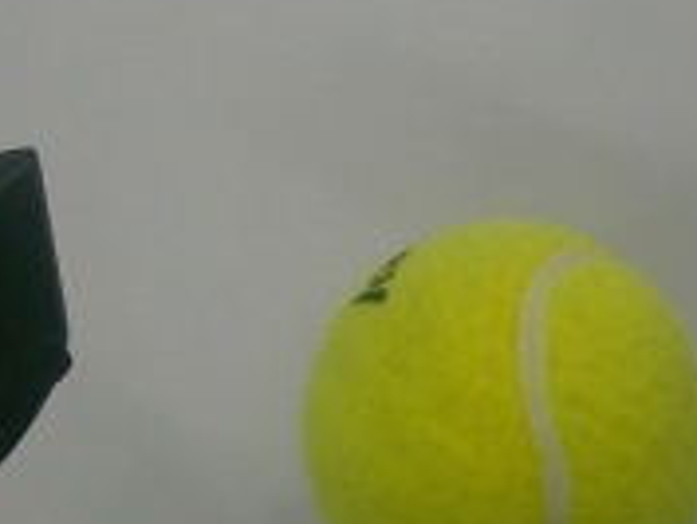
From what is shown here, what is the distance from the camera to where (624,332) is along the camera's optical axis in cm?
11.9

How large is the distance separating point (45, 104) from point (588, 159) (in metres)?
0.146

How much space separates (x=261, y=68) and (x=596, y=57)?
8.5 cm

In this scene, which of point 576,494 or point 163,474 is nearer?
point 576,494

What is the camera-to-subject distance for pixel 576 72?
19.6 cm

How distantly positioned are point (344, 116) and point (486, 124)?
0.035 metres

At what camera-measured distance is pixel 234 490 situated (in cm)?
18.7

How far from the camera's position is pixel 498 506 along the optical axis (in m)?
0.112

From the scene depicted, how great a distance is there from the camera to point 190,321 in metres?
0.203

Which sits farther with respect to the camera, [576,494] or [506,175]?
[506,175]

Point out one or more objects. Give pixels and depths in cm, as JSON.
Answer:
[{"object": "tennis ball", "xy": [509, 431], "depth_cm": 11.2}]

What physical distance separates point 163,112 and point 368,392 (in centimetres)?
12.8

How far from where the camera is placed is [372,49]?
0.214 meters

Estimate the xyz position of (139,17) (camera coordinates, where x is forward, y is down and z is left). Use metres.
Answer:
(0.238, -0.068, 0.058)

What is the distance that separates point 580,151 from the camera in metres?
0.190

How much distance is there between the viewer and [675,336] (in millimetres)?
125

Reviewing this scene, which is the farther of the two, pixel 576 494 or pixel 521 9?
pixel 521 9

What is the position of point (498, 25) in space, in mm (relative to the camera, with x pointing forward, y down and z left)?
(206, -59, -37)
